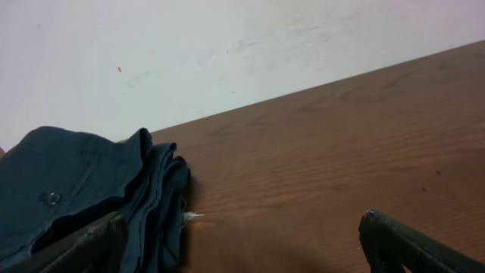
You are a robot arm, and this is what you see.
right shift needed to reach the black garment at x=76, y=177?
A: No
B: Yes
A: No
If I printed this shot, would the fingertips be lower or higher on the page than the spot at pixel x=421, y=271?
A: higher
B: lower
A: higher
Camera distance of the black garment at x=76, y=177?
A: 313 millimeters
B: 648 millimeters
A: 313 millimeters
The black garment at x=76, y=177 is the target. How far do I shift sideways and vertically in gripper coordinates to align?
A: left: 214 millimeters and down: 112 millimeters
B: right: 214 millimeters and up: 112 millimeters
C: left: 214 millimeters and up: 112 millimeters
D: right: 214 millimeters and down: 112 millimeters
A: left: 214 millimeters and down: 112 millimeters
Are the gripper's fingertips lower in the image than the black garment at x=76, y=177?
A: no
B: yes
B: yes
